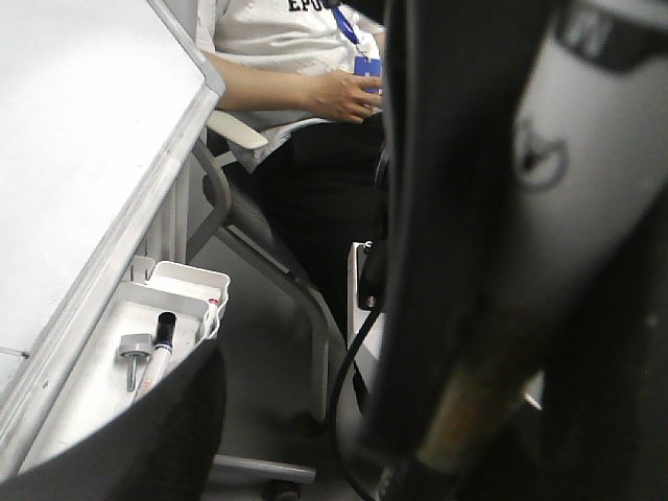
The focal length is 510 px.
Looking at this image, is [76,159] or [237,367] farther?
[237,367]

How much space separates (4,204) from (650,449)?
268 millimetres

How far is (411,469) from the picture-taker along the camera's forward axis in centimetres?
7.8

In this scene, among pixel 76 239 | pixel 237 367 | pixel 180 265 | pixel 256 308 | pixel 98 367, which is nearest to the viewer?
pixel 76 239

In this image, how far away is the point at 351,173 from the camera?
929mm

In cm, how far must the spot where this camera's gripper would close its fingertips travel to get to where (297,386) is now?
116.9

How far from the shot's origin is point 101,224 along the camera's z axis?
0.959ft

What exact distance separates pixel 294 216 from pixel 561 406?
0.865m

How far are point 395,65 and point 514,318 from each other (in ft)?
0.117

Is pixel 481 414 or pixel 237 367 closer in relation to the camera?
pixel 481 414

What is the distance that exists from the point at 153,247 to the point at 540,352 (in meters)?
0.568

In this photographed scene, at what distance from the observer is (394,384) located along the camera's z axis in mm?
62

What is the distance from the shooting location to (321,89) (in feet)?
3.016

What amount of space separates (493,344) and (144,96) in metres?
0.369

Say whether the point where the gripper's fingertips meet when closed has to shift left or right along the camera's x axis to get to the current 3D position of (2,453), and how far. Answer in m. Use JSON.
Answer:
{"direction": "left", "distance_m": 0.125}

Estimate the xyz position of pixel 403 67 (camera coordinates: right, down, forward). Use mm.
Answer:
(9, -21, 67)

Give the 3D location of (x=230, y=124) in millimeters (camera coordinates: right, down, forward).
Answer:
(-180, -180, 886)

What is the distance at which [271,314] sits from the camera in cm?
137.5

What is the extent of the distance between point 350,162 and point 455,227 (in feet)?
2.886

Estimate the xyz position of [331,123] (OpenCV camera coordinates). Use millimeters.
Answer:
(-6, -198, 960)

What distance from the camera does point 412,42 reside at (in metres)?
0.066

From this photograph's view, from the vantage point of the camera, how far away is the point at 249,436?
110.2 cm

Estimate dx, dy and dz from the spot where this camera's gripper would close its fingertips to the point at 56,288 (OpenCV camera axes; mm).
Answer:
(-133, -5, 133)

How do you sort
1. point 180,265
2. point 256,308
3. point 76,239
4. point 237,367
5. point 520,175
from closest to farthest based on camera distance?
point 520,175 → point 76,239 → point 180,265 → point 237,367 → point 256,308

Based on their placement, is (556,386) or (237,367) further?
(237,367)

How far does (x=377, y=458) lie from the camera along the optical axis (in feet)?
0.249

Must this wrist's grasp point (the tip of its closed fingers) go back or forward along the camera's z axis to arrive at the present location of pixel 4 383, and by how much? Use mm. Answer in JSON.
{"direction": "forward", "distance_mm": 94}
